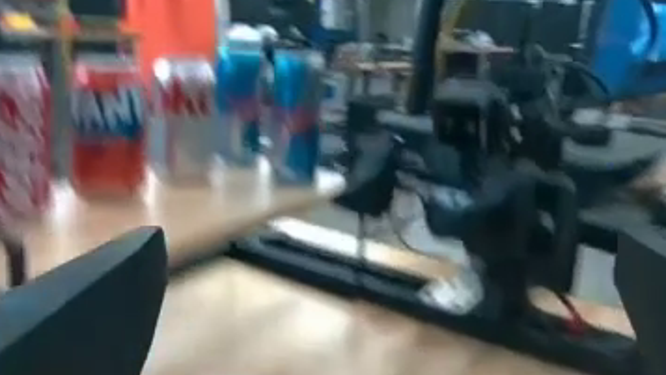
real distance the spot at pixel [655, 321] to the spot at pixel [319, 366]	50.9 centimeters
closer one (the spot at pixel [400, 10], the spot at pixel [517, 153])	the spot at pixel [517, 153]
depth order the spot at pixel [319, 366] vs the spot at pixel [413, 301] - farther	the spot at pixel [413, 301]
viewer distance to the spot at pixel [655, 321]	9.7 centimeters
the spot at pixel [653, 135] depth	102.2 centimeters
